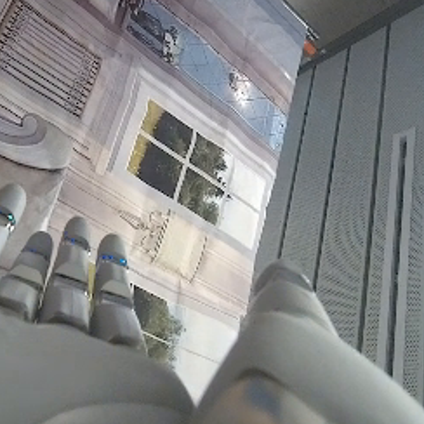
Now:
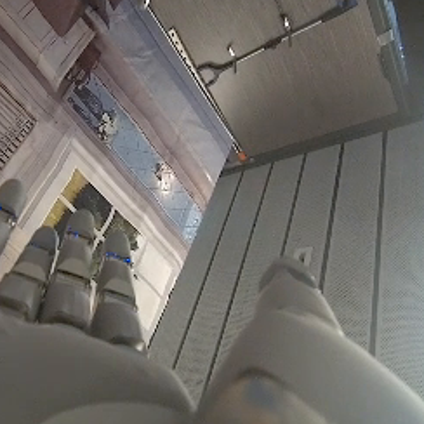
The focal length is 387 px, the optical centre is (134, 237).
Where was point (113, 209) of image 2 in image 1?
[194, 132]
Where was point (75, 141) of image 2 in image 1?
[142, 70]
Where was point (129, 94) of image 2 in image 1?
[186, 5]
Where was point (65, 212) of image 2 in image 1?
[148, 146]
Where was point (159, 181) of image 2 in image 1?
[235, 92]
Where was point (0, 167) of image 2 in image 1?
[79, 115]
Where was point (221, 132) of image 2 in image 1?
[292, 22]
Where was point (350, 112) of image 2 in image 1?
out of view
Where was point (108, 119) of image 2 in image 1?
[170, 38]
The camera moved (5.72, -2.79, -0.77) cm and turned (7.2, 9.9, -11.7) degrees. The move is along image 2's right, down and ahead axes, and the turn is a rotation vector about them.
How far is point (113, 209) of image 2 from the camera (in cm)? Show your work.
Match in image 1: (194, 132)
Lens distortion: small, but non-square pixels can throw off triangulation
Depth by eye ≈ 85.2 cm
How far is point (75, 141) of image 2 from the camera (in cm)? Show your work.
Match in image 1: (142, 70)
Lens distortion: small, but non-square pixels can throw off triangulation
Depth by eye ≈ 80.6 cm
